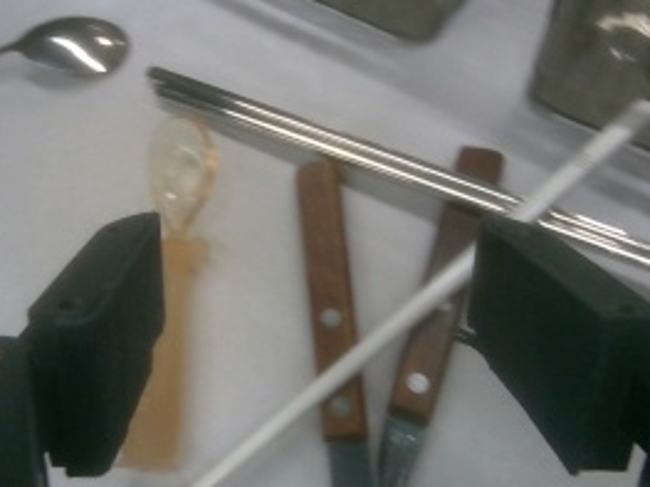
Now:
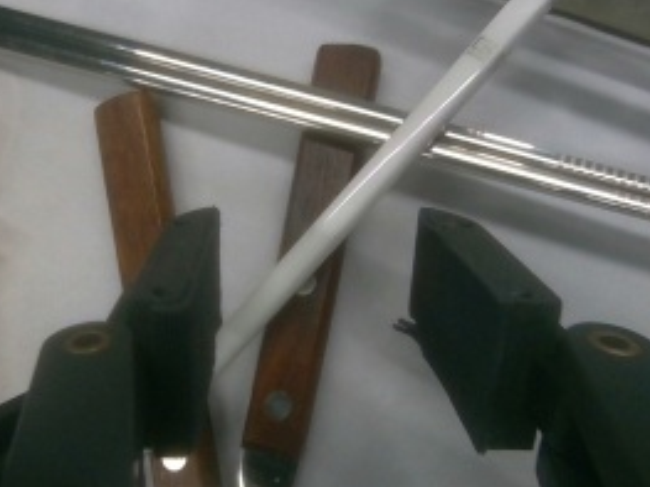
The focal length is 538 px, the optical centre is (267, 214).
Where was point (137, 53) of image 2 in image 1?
[327, 135]
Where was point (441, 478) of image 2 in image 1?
[533, 458]
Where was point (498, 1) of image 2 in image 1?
[591, 132]
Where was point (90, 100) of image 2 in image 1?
[289, 163]
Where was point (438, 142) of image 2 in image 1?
[543, 218]
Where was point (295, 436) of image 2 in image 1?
[429, 405]
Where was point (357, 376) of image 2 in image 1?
[473, 377]
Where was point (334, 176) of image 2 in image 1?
[467, 234]
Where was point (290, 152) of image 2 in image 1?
[434, 214]
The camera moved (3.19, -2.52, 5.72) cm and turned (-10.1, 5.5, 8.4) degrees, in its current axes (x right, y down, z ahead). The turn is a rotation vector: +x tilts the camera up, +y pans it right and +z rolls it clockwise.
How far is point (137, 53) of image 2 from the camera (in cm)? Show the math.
Match in image 1: (327, 135)
Lens distortion: small
Corrected for the turn = (327, 135) rotated by (10.1, -5.5, -8.4) degrees = (257, 31)
Shift in x = 257 − 137 = 120 px
Pixels from centre = 257 − 267 = -10 px
Depth = (focal length × move right − pixels from centre × move ahead) / shift = (538 × 3.19 − (-10) × 5.72) / 120 = (1716.22 − (-57.2)) / 120 = 1773.42 / 120 = 14.8 cm
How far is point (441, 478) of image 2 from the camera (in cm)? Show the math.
Match in image 1: (533, 458)
Lens distortion: small
Corrected for the turn = (533, 458) rotated by (10.1, -5.5, -8.4) degrees = (482, 311)
Shift in y = 311 − 478 = -167 px
Pixels from centre = 311 − 214 = 97 px
Depth = (focal length × move down − pixels from centre × move ahead) / shift = (538 × (-2.52) − 97 × 5.72) / (-167) = (-1355.76 − 554.84) / (-167) = -1910.6 / (-167) = 11.4 cm
